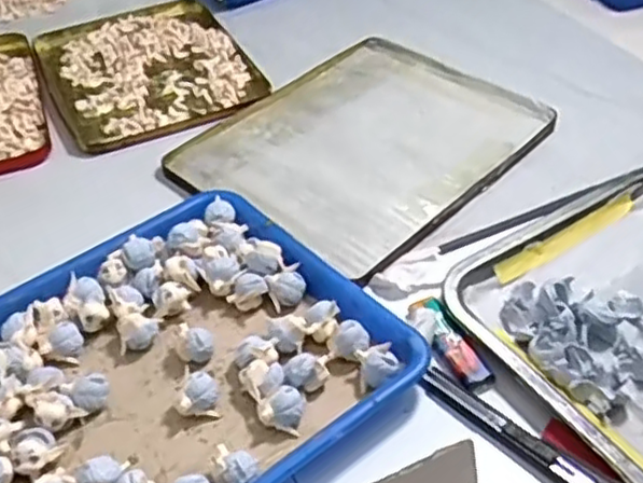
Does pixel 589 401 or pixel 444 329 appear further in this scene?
pixel 444 329

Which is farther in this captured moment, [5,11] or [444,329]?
[5,11]

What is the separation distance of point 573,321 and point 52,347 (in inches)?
13.70

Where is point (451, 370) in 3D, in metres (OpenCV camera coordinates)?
(0.086, 0.085, 0.486)

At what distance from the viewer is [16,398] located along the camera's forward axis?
46.1 cm

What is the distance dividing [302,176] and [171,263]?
0.520ft

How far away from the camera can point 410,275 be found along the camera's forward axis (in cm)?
55.0

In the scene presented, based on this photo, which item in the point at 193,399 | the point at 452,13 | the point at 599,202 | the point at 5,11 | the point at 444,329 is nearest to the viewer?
the point at 193,399

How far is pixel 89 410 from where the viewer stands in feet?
1.515

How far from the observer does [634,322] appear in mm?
498

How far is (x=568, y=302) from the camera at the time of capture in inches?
19.90

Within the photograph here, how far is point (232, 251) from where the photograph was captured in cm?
55.2

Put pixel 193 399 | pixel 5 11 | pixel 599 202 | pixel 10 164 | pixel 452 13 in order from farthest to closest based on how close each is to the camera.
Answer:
pixel 5 11 > pixel 452 13 > pixel 10 164 > pixel 599 202 > pixel 193 399

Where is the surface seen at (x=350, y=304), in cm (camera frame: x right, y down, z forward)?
(2.0, 4.4, 51.5)

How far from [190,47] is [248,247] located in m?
0.332

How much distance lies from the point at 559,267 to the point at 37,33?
2.097 feet

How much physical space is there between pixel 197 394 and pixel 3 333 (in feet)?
0.495

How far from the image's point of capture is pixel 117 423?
46.7 cm

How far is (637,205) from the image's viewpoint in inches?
23.16

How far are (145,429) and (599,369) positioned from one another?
287 millimetres

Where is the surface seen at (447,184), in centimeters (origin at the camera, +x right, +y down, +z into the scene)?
(10.5, -4.7, 61.6)

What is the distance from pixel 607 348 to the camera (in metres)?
0.497
